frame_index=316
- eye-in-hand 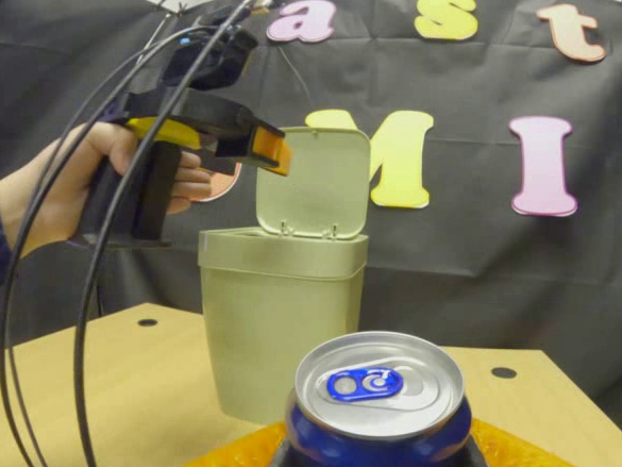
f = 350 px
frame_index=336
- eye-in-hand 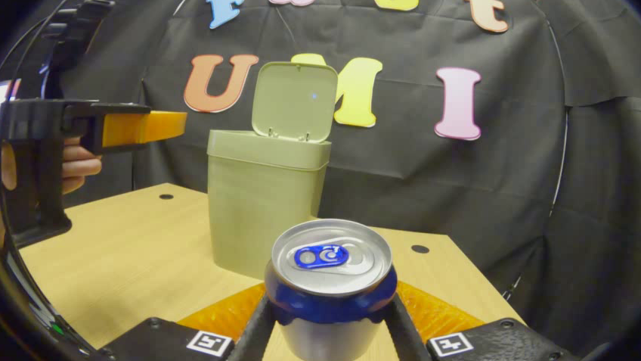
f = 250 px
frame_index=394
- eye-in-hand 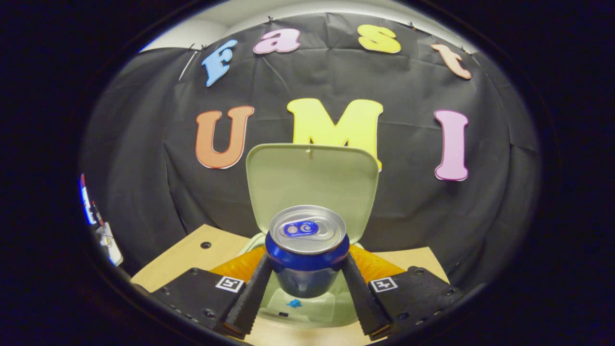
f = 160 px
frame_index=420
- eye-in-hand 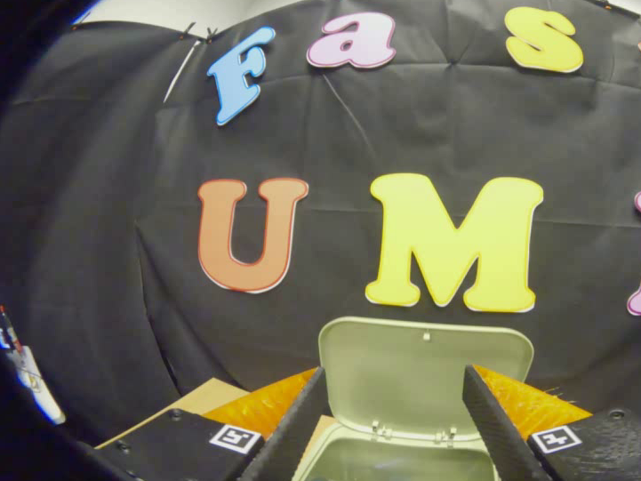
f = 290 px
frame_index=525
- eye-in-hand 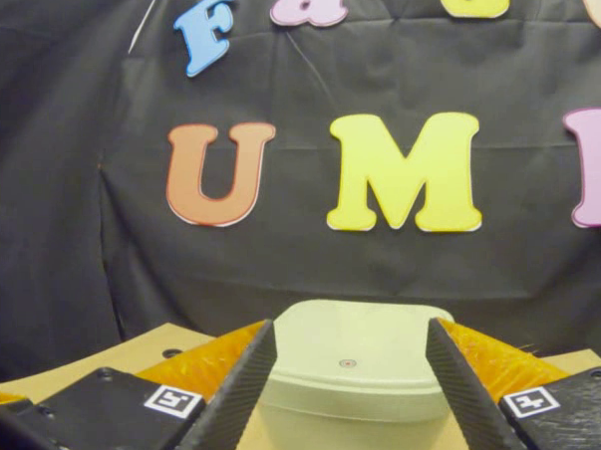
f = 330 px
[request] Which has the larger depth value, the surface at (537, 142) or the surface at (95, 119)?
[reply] the surface at (95, 119)
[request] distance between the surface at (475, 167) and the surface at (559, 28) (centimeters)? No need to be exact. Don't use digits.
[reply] fifty centimetres
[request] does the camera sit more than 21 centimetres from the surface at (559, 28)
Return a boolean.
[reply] true
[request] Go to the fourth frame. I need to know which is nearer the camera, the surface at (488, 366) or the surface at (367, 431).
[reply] the surface at (488, 366)
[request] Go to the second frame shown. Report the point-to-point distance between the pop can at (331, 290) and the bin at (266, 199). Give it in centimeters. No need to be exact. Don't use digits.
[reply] thirty-two centimetres
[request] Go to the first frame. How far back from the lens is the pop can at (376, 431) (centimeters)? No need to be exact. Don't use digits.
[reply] eight centimetres
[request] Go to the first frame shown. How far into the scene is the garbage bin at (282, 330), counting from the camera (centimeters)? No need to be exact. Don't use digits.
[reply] forty centimetres
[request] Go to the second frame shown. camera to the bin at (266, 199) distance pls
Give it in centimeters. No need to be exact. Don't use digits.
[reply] thirty-nine centimetres
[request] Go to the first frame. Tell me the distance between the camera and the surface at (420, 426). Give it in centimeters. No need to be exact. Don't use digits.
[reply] seven centimetres
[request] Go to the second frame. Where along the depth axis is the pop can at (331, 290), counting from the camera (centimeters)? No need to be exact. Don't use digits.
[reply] eight centimetres
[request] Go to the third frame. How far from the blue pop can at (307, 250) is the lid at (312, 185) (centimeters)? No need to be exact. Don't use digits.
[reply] thirteen centimetres
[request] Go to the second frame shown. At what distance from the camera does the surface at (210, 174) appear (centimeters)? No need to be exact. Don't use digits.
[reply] forty centimetres
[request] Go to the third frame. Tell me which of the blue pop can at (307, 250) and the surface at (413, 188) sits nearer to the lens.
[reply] the blue pop can at (307, 250)
